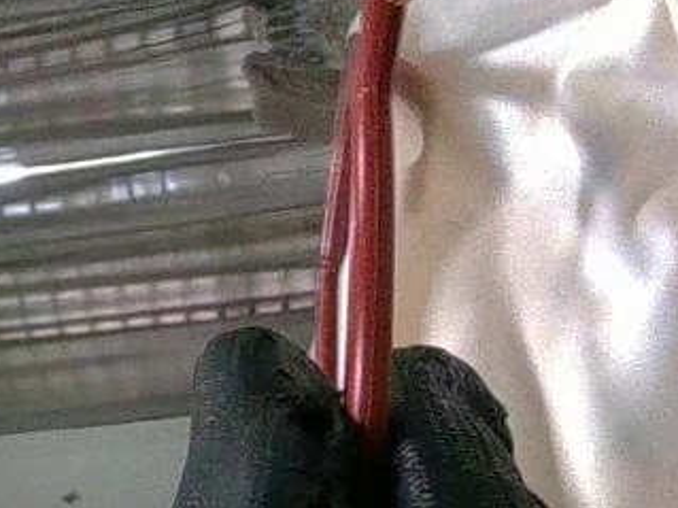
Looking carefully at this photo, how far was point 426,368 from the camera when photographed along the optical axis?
0.084 meters

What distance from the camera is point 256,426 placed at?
7.0cm

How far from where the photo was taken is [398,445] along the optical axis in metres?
0.075

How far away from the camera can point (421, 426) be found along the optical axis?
75 millimetres

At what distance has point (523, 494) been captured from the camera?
0.070 meters

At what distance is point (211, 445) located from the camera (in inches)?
2.75
